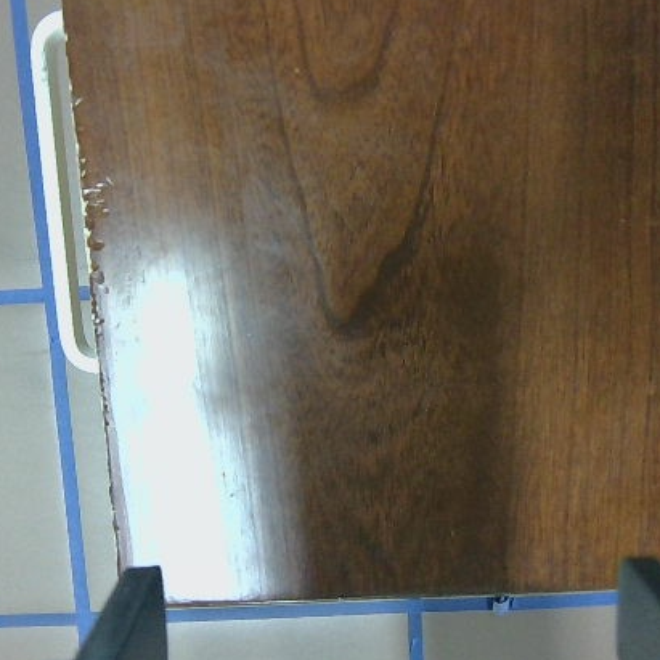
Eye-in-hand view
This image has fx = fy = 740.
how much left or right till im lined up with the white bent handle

13.9 cm left

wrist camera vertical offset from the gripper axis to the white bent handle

16.1 cm up

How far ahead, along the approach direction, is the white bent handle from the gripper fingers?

Roughly 19.5 cm

